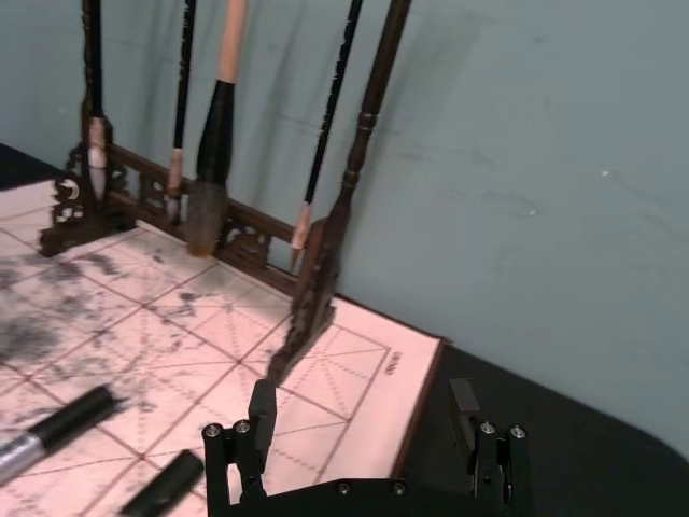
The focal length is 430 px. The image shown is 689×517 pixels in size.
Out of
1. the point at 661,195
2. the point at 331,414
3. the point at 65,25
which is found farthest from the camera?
the point at 65,25

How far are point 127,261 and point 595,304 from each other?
0.443 m

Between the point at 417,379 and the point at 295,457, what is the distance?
0.134m

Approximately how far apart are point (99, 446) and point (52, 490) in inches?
1.21

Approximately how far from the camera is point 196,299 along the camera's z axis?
388 mm

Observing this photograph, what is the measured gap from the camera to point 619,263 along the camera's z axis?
0.366m

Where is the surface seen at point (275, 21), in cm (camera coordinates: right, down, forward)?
(-6.2, -21.9, 38.8)

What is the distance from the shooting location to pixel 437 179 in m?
0.391

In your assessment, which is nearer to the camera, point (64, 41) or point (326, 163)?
point (326, 163)

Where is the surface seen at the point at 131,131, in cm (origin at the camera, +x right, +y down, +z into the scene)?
(-24.4, -14.7, 48.9)

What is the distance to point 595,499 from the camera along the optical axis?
12.38 inches

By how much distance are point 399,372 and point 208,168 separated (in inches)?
9.14

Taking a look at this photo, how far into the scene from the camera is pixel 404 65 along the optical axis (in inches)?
14.39

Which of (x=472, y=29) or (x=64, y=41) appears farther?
(x=64, y=41)

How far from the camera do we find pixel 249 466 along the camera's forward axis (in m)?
0.125

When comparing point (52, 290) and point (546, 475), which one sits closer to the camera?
point (546, 475)

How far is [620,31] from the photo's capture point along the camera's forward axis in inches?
12.23

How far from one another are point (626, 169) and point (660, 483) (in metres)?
0.255

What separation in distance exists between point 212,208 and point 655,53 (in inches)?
13.67

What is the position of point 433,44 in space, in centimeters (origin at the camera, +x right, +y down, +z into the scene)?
(7.7, -17.9, 35.3)

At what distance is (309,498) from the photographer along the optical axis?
0.101 m

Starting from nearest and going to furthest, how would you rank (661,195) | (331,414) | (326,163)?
1. (331,414)
2. (661,195)
3. (326,163)

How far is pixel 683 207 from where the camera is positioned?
33.6 cm
